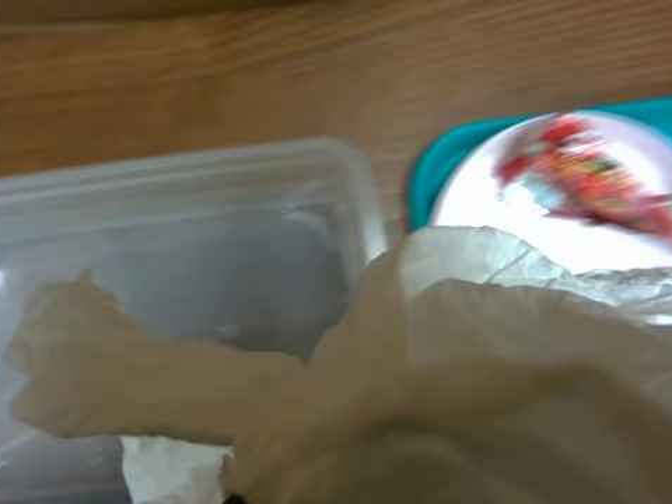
### From the camera's point of view, which is nearer: the spot at 4,52 or the spot at 555,135? Answer in a sentence.
Of the spot at 555,135 and the spot at 4,52, the one nearer the lens is the spot at 555,135.

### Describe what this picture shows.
A blurry close view of crumpled brown paper in front of a clear plastic tub, with a red wrapper on a white plate over a teal tray, all on a wooden surface.

### What's the range from the camera to the tub at 158,223, in inches? Answer in a sentence.
Judging by eye, the tub at 158,223 is 12.5 in from the camera.

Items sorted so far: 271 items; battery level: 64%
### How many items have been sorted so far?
271 items

### Check whether the spot at 76,136 lies at a greater depth than the spot at 580,184. (Y/N)
Y

### What's the camera's distance to the spot at 80,181, in inches? Answer in a sentence.
Seen from the camera, the spot at 80,181 lies at a depth of 8.7 in.

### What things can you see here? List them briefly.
Crumpled brown paper, clear plastic tub, white plate, red wrapper, teal tray, wooden table

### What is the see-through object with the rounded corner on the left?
A clear plastic tub

